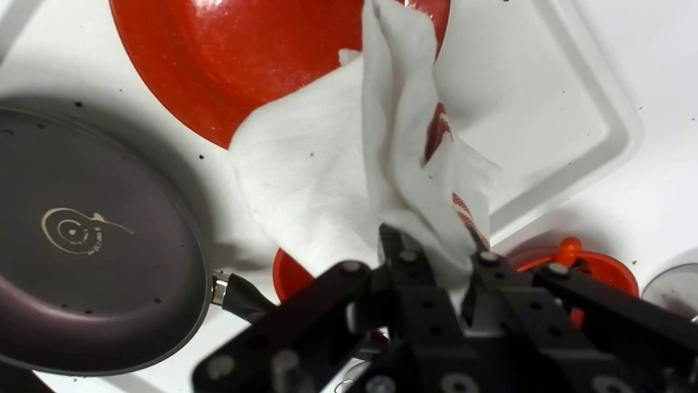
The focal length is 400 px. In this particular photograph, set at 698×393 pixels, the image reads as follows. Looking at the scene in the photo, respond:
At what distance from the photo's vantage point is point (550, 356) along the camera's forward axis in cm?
8.2

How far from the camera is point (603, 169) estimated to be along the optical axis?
361 millimetres

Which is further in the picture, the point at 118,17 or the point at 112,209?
the point at 112,209

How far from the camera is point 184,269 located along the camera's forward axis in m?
0.42

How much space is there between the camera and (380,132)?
15.0 centimetres

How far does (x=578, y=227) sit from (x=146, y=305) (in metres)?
0.48

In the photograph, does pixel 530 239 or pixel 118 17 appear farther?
pixel 530 239

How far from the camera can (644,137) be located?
37.8cm

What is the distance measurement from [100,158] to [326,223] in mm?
294

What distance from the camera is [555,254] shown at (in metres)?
0.37

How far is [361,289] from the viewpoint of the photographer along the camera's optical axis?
0.384 feet

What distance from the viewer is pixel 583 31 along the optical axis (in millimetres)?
308

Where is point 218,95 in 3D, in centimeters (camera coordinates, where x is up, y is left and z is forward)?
(8.7, 11.2, 34.3)

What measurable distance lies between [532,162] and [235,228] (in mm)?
302

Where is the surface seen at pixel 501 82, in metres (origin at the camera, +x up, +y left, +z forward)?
(0.100, -0.132, 0.346)

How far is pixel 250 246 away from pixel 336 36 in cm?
22.8
